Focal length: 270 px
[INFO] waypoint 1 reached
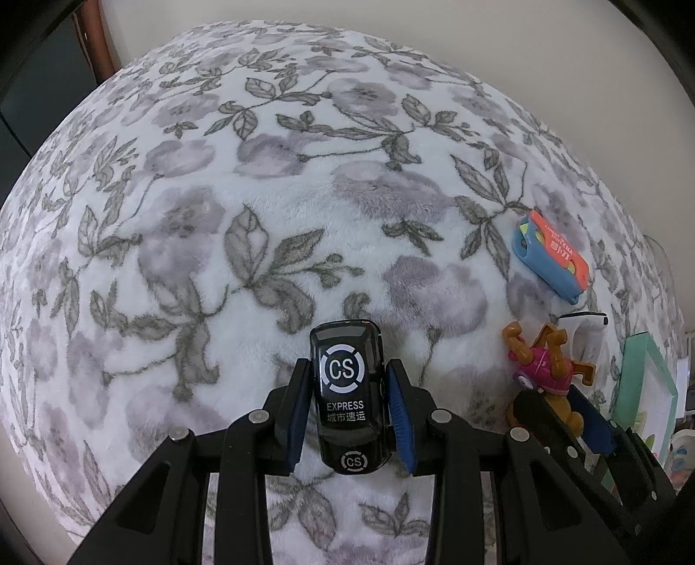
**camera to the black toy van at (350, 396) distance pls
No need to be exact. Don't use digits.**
Ten centimetres.

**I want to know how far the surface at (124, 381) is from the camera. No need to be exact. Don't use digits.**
Eleven centimetres.

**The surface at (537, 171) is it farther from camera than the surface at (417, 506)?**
Yes.

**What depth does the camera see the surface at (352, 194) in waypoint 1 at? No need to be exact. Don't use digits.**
Fifteen centimetres.

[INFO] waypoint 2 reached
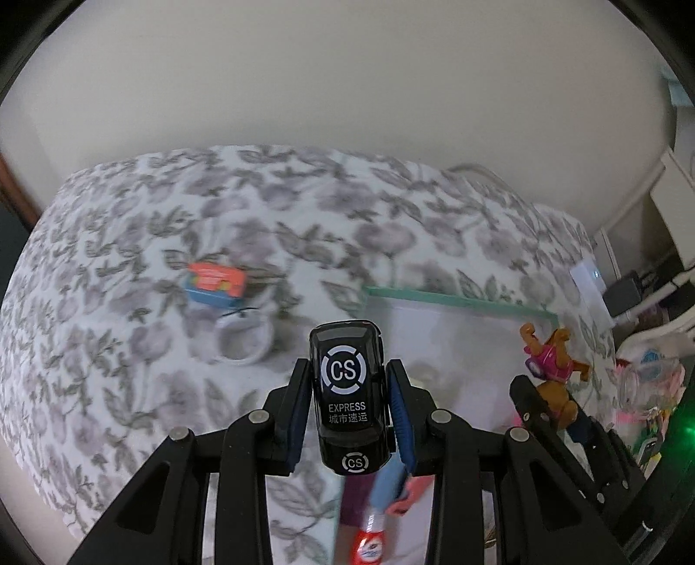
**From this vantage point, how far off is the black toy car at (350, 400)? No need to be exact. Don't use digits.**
Ten centimetres.

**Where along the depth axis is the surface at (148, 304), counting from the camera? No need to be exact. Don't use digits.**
Twenty-five centimetres.

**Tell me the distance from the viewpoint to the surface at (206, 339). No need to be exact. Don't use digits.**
Twenty-four centimetres.

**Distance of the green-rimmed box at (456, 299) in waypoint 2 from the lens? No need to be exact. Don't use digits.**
Twenty-four centimetres.

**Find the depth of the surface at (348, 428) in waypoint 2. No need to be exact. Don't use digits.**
Ten centimetres.

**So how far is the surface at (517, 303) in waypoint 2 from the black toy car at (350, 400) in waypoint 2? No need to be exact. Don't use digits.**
Twenty-seven centimetres.

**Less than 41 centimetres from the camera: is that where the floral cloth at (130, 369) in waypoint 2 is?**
Yes.

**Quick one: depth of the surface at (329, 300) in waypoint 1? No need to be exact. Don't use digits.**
Thirteen centimetres.

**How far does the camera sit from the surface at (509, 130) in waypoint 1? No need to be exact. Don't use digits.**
Twenty centimetres.

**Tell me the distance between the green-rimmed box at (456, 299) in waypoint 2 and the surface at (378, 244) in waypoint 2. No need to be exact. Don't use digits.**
Eleven centimetres.

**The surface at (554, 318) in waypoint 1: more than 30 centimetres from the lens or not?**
No.

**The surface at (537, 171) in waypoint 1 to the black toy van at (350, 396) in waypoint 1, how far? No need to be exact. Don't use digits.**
Twenty-six centimetres.

